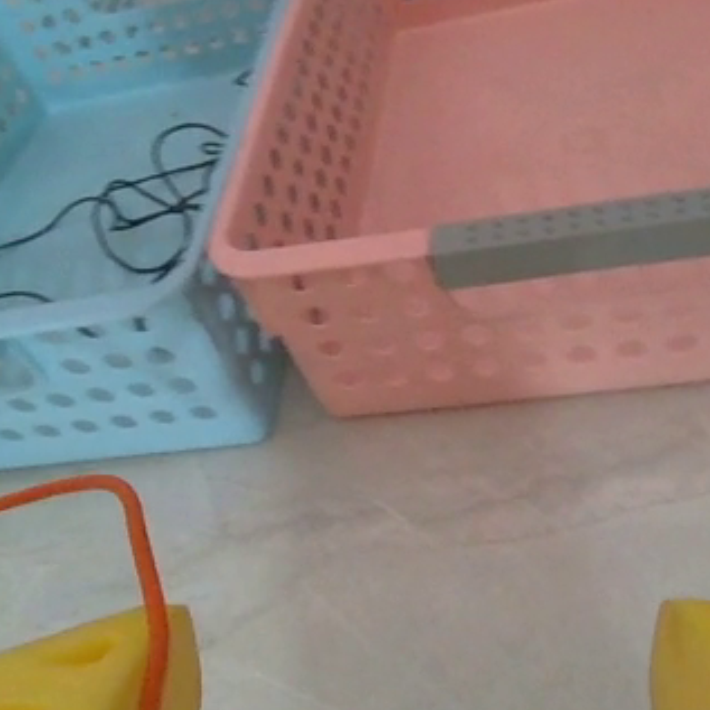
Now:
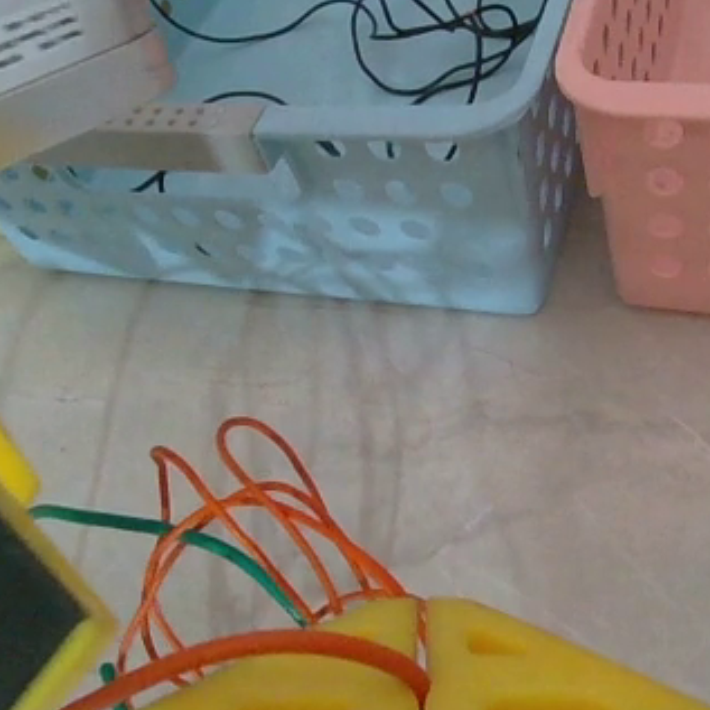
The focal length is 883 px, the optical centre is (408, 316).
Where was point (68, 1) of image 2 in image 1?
moved
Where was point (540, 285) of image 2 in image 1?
[264, 415]
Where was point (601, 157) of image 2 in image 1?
[265, 309]
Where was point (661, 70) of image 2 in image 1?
[350, 219]
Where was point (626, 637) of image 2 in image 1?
[349, 691]
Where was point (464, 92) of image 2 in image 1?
hidden
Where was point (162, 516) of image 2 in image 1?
out of view
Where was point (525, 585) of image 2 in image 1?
[268, 669]
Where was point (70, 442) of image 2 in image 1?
out of view
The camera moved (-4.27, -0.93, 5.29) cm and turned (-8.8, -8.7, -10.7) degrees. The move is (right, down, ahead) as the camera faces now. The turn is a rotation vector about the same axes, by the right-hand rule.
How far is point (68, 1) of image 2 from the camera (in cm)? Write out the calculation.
Same point in image 1: it moved, so can't triangulate
Estimated depth: about 12.4 cm
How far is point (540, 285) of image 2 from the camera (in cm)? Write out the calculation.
Same point in image 1: (264, 415)
Lens distortion: small
Without the rotation = (264, 415) rotated by (8.8, 8.7, 10.7) degrees = (396, 263)
Shift in x = 396 - 540 = -144 px
Pixels from centre = 396 - 408 = -12 px
Depth = (focal length * move right - pixels from centre * move ahead) / shift = (883 * (-4.27) - (-12) * 5.29) / (-144) = (-3770.41 - (-63.48)) / (-144) = -3706.93 / (-144) = 25.7 cm
